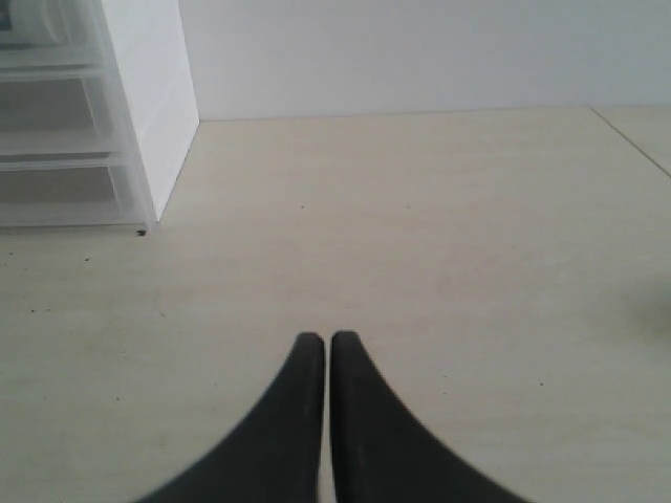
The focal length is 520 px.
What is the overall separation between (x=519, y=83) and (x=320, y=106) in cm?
25.2

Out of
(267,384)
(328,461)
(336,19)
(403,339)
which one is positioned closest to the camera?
(328,461)

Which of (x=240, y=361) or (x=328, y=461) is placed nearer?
(x=328, y=461)

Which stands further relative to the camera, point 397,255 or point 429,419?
point 397,255

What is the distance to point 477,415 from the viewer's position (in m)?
0.31

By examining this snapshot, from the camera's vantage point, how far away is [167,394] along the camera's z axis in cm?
32.5

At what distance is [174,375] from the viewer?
33.6cm

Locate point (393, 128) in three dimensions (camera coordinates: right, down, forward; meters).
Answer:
(0.074, -0.126, 0.642)

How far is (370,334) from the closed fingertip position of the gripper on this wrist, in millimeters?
245

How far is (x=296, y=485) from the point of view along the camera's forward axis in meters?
0.06

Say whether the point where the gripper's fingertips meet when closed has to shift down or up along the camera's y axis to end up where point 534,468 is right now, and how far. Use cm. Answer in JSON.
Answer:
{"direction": "down", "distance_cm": 9.6}

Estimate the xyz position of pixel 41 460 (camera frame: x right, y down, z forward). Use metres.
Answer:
(-0.163, 0.129, 0.291)

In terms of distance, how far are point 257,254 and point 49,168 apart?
0.18 m

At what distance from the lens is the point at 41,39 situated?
381 millimetres

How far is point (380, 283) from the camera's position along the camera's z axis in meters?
0.40

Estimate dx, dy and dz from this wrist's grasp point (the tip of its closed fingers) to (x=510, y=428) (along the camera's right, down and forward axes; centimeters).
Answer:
(10.2, 8.2, 17.9)

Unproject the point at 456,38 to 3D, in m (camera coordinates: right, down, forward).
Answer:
(0.146, -0.228, 0.618)

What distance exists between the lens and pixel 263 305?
38.8cm

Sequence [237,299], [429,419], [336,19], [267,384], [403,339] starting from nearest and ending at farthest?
[429,419] < [267,384] < [403,339] < [237,299] < [336,19]

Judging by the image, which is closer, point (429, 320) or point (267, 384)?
point (267, 384)

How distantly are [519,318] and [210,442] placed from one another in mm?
224

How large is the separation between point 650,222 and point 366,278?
0.863 ft

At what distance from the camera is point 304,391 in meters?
0.09

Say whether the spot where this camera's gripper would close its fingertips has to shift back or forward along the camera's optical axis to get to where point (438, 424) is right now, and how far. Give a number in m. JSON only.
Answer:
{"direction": "forward", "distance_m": 0.182}

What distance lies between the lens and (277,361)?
344 mm

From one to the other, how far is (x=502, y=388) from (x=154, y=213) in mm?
328

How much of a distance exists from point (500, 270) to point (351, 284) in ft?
0.39
